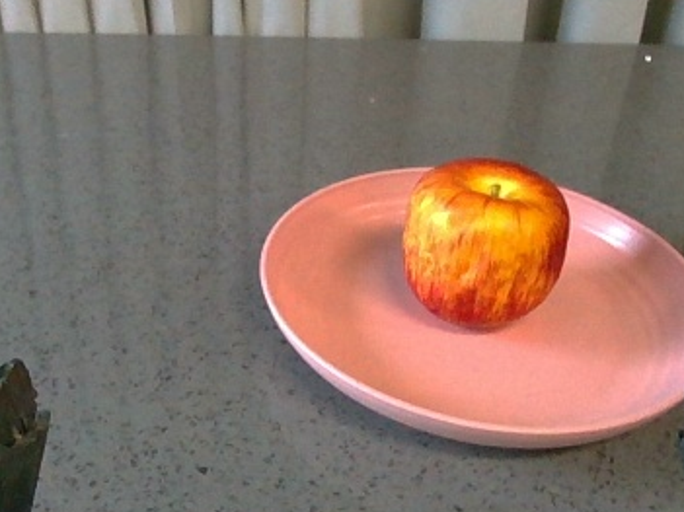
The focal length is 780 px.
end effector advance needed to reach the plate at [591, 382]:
6 inches
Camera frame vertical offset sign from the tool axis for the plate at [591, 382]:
down
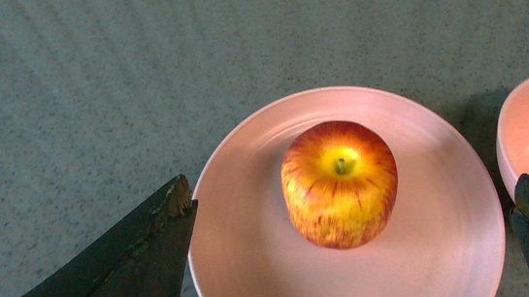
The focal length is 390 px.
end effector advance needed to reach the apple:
3 inches
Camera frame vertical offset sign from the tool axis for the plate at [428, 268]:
down
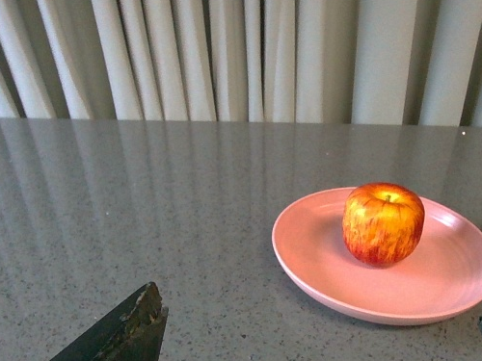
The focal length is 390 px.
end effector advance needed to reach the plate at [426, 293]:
6 inches
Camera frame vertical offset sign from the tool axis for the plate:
down
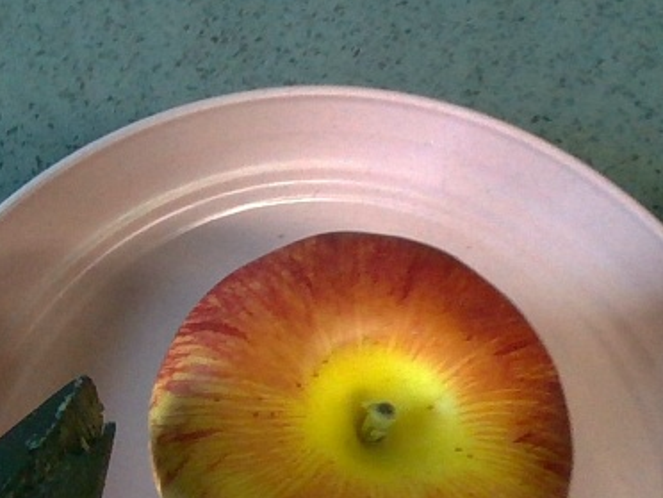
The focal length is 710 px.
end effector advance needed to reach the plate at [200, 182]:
3 inches
